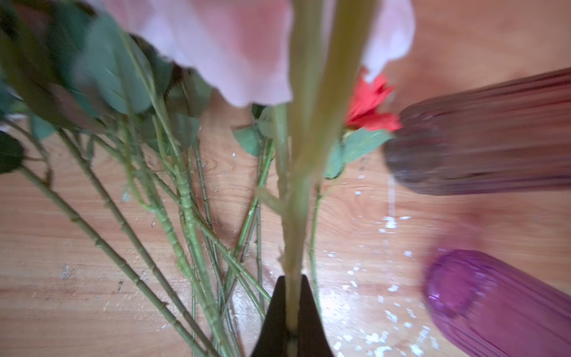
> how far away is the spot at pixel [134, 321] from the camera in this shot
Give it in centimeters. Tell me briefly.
Measured from the camera, the spot at pixel [134, 321] is 20.3cm away.
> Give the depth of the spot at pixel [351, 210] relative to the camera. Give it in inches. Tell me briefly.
The estimated depth of the spot at pixel [351, 210] from the camera is 9.6in.
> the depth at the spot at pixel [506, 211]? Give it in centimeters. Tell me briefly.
The spot at pixel [506, 211] lies at roughly 28.4cm from the camera.
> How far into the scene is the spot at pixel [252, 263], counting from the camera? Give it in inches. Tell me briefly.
The spot at pixel [252, 263] is at a depth of 8.7in.
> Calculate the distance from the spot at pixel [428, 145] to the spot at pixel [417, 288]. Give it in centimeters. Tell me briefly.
distance from the spot at pixel [428, 145] to the spot at pixel [417, 288] is roughly 18.3cm
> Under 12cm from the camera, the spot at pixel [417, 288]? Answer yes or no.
no
